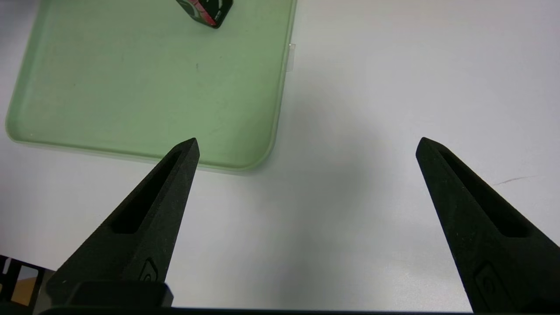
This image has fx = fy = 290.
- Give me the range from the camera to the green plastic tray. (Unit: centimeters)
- 34.1 centimeters
